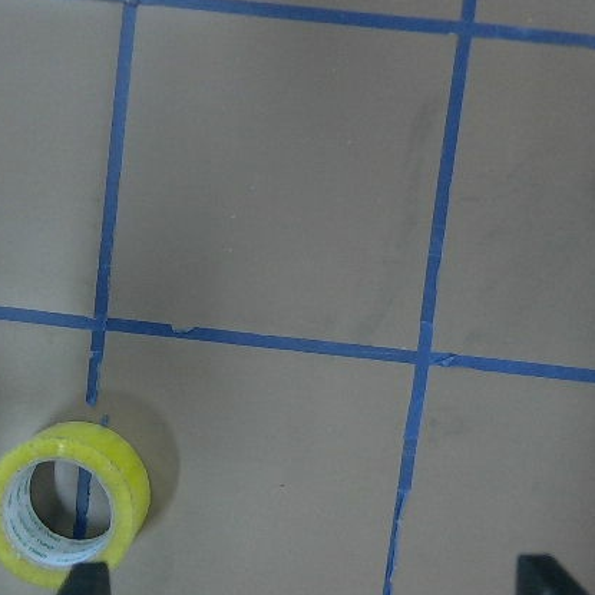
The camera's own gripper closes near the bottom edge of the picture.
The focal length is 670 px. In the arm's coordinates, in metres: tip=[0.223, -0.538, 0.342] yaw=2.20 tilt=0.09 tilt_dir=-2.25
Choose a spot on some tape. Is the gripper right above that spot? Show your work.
Tape: pixel (32, 551)
Spot straight below the gripper: (290, 403)
Gap right in the image ~ -0.188 m
Gap up in the image ~ -0.100 m
Image right, in the arm's axes = (cos(yaw), sin(yaw)) = (cos(2.20), sin(2.20)) = (-0.589, 0.808)
Image up, in the arm's axes = (-sin(yaw), cos(yaw)) = (-0.808, -0.589)
Move = gap right * image right + gap up * image up = -0.188 * (-0.589, 0.808) + (-0.100) * (-0.808, -0.589) = (0.192, -0.093) m
Target = tip + move = (0.223, -0.538) + (0.192, -0.093) = (0.415, -0.631) m
Distance to move = sqrt(0.192**2 + (-0.093)**2) = 0.213 m
Lined up (within 0.02 m)? 0.213 >= 0.02, so no
